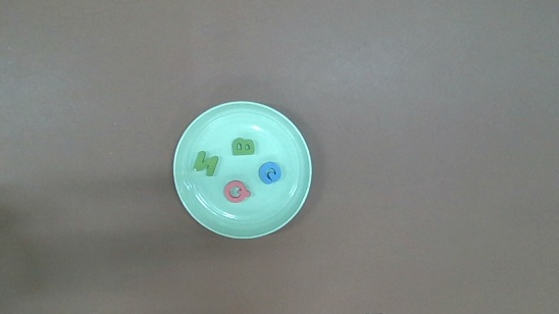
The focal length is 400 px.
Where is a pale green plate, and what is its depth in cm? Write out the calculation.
Pixel: (288, 213)
Endpoints: (173, 170), (311, 170)
Apparent size = 311 − 173 = 138 px
Actual size ≈ 19.8 cm
Depth = focal length × actual size ÷ apparent size = 400 × 19.8 ÷ 138 = 57.4 cm
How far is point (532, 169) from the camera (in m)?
0.58
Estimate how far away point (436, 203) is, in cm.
59.1
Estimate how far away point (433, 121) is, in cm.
57.2
